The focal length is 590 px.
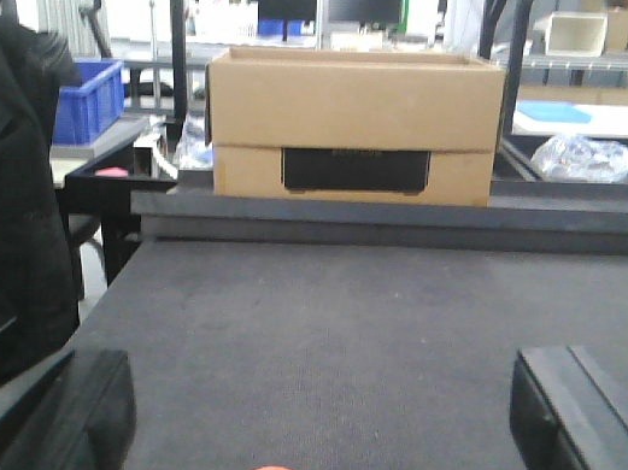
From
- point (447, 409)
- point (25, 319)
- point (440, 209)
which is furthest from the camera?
point (25, 319)

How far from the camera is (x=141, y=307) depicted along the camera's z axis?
77.6cm

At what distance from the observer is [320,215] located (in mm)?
946

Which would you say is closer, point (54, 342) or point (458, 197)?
point (458, 197)

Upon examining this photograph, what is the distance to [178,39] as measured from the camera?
185.6 centimetres

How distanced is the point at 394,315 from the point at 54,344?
2.192ft

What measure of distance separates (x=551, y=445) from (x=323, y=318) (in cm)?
67.9

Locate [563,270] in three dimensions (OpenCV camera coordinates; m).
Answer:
(0.379, 0.054, 0.911)

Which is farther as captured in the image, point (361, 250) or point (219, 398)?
point (361, 250)

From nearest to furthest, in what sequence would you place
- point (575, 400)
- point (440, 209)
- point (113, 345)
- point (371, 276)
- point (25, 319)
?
point (575, 400)
point (113, 345)
point (371, 276)
point (440, 209)
point (25, 319)

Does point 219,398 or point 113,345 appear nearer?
point 219,398

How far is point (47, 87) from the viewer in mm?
1084

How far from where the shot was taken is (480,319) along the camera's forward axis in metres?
0.770

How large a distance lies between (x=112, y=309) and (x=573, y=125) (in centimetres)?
176.0

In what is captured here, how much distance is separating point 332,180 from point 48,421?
0.874 meters

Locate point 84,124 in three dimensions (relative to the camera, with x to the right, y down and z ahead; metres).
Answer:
(-0.566, -0.273, 1.474)

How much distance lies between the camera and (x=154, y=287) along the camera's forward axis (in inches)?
32.67

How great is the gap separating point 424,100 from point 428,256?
24.3 centimetres

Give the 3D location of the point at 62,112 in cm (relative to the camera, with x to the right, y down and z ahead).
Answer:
(-61.0, -29.7, 144.4)

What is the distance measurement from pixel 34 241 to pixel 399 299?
639 mm

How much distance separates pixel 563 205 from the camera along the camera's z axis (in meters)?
1.148

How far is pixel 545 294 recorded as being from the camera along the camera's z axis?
839 millimetres

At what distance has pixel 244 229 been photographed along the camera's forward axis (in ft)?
3.155
